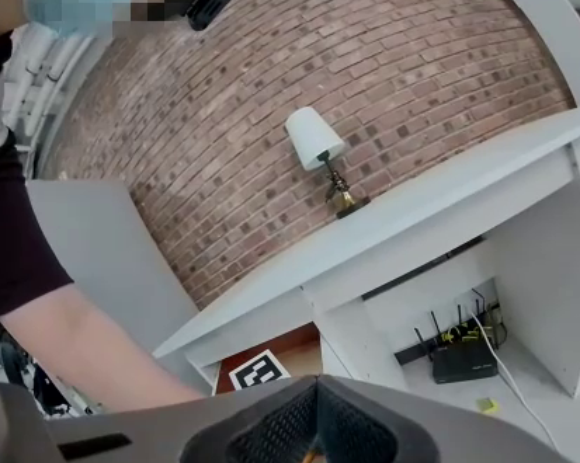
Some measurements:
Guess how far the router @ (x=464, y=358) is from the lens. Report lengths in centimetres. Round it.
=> Looks like 56 centimetres.
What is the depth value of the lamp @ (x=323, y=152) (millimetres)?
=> About 673 millimetres.
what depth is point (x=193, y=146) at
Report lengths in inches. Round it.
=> Close to 37 inches.
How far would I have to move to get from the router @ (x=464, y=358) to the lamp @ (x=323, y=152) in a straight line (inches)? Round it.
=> Somewhere around 36 inches.
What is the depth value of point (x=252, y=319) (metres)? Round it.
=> About 0.34 metres from the camera.
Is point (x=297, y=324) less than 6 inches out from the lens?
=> Nope
